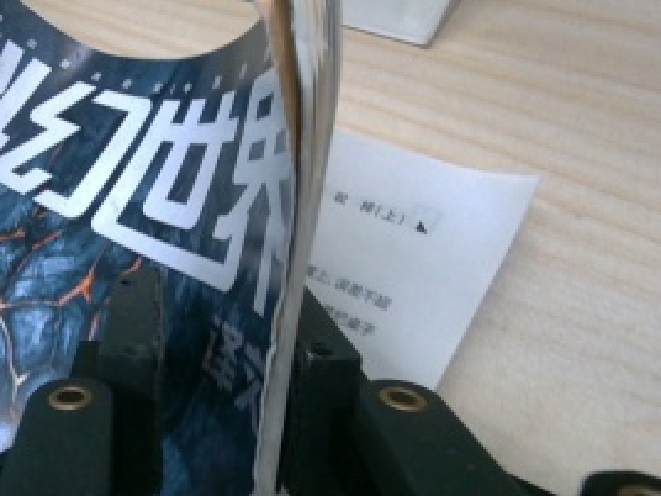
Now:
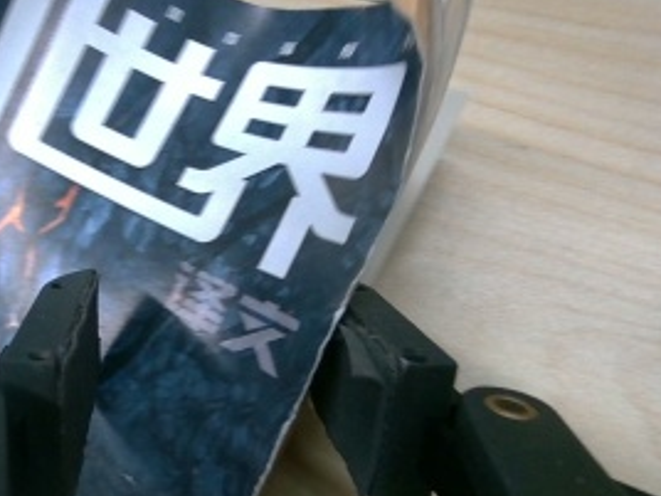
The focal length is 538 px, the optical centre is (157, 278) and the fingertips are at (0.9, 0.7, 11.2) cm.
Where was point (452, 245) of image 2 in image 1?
[506, 319]
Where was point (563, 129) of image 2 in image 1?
[622, 199]
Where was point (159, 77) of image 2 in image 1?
[204, 141]
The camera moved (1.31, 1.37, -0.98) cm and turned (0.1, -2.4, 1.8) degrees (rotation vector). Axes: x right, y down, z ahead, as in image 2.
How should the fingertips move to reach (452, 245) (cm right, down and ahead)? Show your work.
In image 1: (506, 319)
Lens distortion: small
With the camera's turn undone = (506, 319) rotated by (-0.1, 2.4, -1.8) degrees = (540, 309)
Parallax in x = 540 - 452 = 88 px
Pixels from centre = 540 - 157 = 383 px
Depth = (focal length × move right - pixels from centre × move ahead) / parallax = (538 × 1.31 - 383 × (-0.98)) / 88 = (704.78 - (-375.34)) / 88 = 1080.12 / 88 = 12.3 cm
Right of the camera = (x - centre x) × depth / focal length = (452 - 157) × 12.3 / 538 = 6.7 cm
Down from the camera = (y - centre y) × depth / focal length = (245 - 278) × 12.3 / 538 = -0.8 cm
Offset = (right, down, depth) - fingertips = (6.7, -0.8, 12.3) - (0.9, 0.7, 11.2) = (5.8, -1.5, 1.1) cm
Between the fingers? no
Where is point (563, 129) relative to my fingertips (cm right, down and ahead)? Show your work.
In image 1: (622, 199)
Lens distortion: small
With the camera's turn undone = (622, 199) rotated by (-0.1, 2.4, -1.8) degrees = (660, 181)
Parallax in x = 660 - 563 = 97 px
Pixels from centre = 660 - 157 = 503 px
Depth = (focal length × move right - pixels from centre × move ahead) / parallax = (538 × 1.31 - 503 × (-0.98)) / 97 = (704.78 - (-492.94)) / 97 = 1197.72 / 97 = 12.3 cm
Right of the camera ≈ 9.4 cm
Down from the camera ≈ -3.5 cm
Offset = (right, down, depth) - fingertips = (9.4, -3.5, 12.3) - (0.9, 0.7, 11.2) = (8.5, -4.2, 1.1) cm
Between the fingers? no
